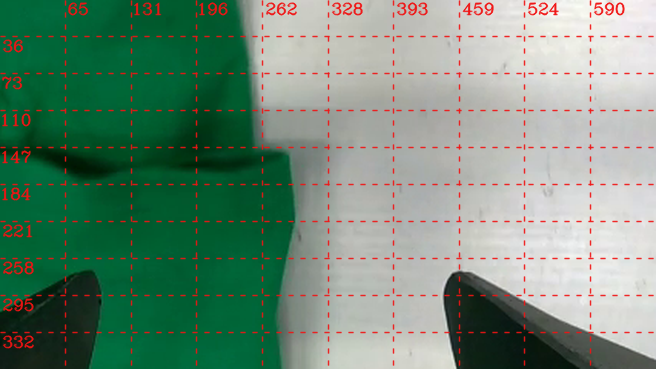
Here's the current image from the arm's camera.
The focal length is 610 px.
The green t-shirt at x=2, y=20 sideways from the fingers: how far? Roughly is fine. left 10 cm
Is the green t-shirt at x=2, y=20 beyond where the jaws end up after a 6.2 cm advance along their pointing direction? yes
